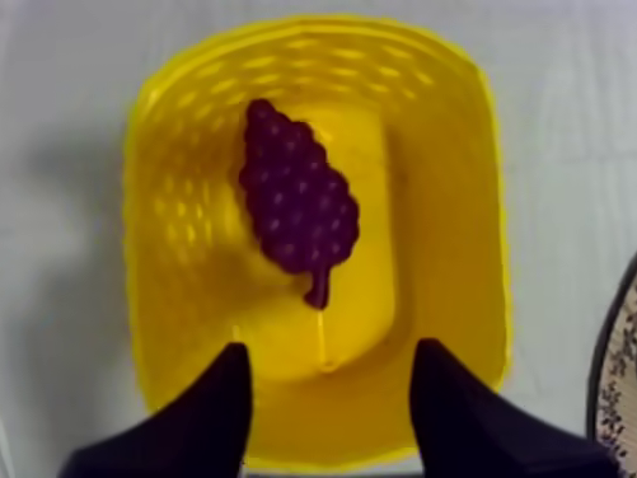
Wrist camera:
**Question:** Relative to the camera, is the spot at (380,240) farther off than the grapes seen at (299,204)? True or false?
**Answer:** true

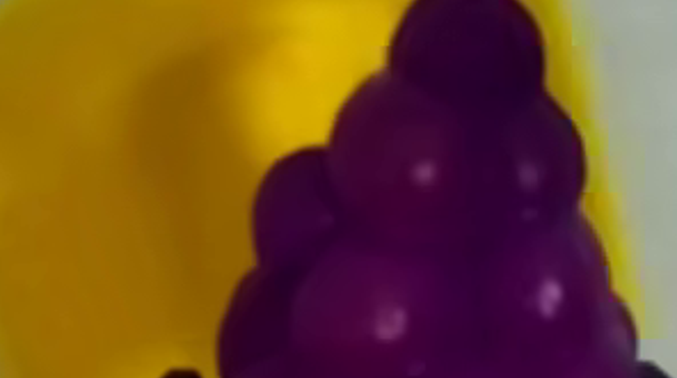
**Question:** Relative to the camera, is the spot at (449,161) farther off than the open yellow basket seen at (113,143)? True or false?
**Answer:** false

